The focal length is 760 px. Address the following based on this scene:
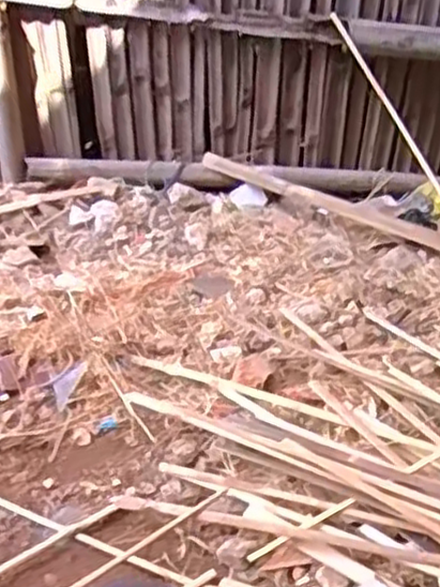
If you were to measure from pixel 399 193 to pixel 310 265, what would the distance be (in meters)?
0.358

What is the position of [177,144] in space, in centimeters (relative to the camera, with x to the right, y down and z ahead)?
(-8.3, -29.8, 167.2)

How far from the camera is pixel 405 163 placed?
1.800 metres

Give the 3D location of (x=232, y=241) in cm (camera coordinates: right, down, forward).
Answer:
(2.9, -9.8, 157.4)

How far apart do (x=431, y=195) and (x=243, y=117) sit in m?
0.436

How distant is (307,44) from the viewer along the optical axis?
160.6cm

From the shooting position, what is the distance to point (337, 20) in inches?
62.11

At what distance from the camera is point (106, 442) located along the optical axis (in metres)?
1.166

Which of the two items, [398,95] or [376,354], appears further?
[398,95]

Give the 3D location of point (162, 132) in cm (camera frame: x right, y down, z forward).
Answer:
(-11.1, -31.6, 164.9)

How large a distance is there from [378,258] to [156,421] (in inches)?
23.88

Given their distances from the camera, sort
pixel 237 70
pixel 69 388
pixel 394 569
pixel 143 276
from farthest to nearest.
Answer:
pixel 237 70
pixel 143 276
pixel 69 388
pixel 394 569

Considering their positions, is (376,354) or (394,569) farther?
(376,354)

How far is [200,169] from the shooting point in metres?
1.680

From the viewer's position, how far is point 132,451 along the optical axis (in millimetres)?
1149

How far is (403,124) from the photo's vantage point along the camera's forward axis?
1757 millimetres

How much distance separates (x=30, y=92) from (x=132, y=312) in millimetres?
525

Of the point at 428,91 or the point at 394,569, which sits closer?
the point at 394,569

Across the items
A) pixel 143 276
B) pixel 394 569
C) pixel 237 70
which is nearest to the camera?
pixel 394 569

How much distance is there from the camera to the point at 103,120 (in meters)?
1.672

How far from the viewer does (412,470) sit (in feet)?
3.292

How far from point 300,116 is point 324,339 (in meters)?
0.584

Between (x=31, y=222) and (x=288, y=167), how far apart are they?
0.558 meters
